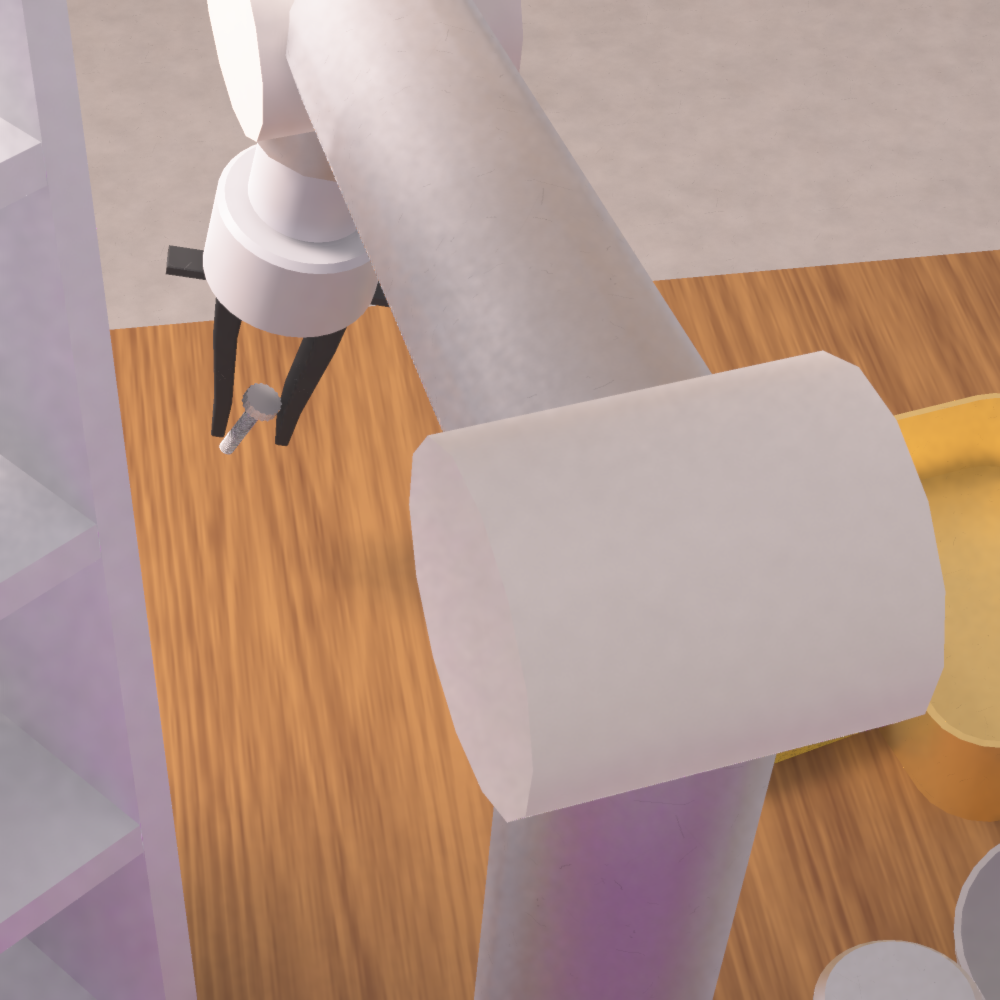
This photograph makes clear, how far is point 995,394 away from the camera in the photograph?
1.356 m

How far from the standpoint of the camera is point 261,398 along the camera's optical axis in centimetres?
124.0

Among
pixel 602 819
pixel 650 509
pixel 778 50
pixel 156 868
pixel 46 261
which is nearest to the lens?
pixel 650 509

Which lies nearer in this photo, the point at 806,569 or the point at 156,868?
the point at 806,569

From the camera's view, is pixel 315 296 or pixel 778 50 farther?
pixel 778 50

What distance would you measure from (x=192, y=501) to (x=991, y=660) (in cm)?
43.7

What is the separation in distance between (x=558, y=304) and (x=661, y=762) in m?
0.148

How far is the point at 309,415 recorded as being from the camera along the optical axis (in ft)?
4.674

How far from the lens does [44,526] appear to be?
86.2 centimetres

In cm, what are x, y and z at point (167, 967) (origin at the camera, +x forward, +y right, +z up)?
(102.6, -13.6, -19.2)

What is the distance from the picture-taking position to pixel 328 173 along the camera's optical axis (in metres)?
1.058

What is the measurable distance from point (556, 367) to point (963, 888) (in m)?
0.503

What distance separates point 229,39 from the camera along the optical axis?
1.029 m

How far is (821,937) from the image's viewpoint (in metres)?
1.140

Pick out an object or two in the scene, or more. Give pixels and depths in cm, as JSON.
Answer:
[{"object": "bolt", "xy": [256, 409], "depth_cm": 123.4}]

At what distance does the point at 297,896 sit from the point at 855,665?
1.946 feet

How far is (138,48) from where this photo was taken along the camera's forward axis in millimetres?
3069

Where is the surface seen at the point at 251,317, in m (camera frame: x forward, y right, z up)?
(1.134, -0.113, 0.083)
